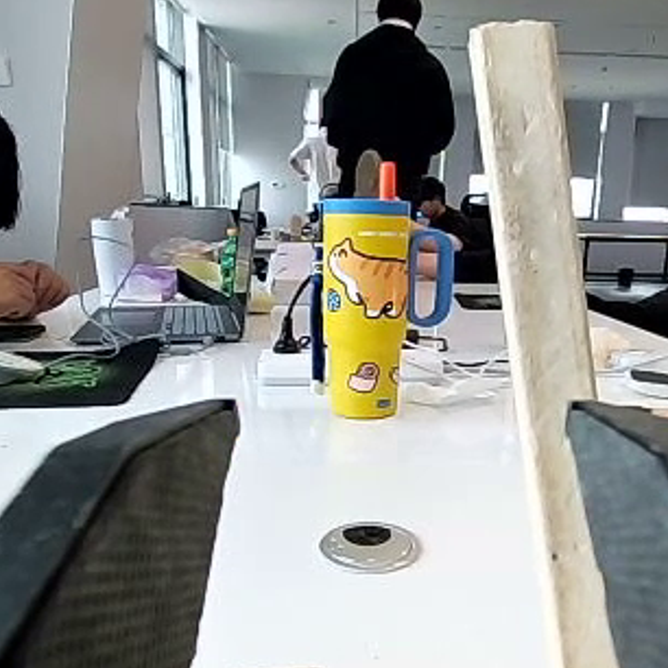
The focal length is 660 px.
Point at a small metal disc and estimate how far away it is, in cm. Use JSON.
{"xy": [363, 546], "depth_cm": 37.6}
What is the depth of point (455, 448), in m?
0.558
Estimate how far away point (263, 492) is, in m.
0.457
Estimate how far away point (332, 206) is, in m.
0.610
